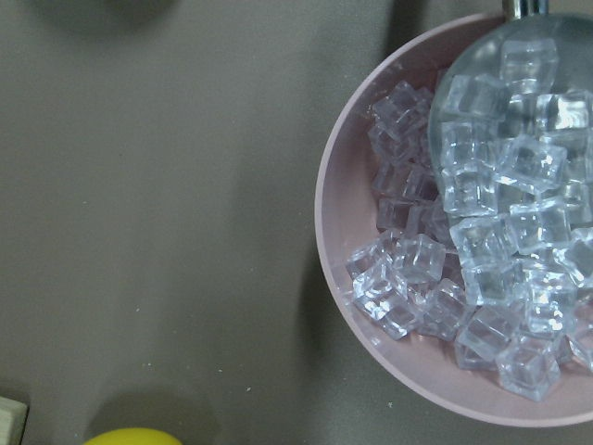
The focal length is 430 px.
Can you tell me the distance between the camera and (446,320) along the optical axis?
0.246 m

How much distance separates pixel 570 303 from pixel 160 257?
0.258 metres

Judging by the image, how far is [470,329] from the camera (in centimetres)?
23.1

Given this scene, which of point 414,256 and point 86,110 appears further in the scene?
point 86,110

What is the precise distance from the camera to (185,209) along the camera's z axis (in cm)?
31.6

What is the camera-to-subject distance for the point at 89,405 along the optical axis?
12.28 inches

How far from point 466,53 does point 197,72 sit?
19.5cm

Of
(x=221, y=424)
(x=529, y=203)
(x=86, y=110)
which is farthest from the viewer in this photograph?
(x=86, y=110)

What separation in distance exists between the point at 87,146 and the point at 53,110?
1.55 inches

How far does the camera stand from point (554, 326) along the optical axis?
0.701 ft

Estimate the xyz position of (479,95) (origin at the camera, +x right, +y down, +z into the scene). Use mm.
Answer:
(92, -64, 218)

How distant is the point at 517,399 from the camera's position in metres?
0.221

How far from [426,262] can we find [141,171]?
0.214 meters

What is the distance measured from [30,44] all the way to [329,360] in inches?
13.04

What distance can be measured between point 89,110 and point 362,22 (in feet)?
0.708

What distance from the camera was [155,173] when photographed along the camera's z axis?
12.58 inches

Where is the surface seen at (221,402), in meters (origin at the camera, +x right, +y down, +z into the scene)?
(-0.054, 0.130, 0.306)

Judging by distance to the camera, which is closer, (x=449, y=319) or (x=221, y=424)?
(x=449, y=319)

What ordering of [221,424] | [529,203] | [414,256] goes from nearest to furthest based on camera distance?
[529,203]
[414,256]
[221,424]

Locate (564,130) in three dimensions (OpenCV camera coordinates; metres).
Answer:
(0.135, -0.046, 0.215)

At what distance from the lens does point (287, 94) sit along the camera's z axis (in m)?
0.316

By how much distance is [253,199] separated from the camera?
0.314 m

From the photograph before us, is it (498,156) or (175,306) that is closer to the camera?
(498,156)
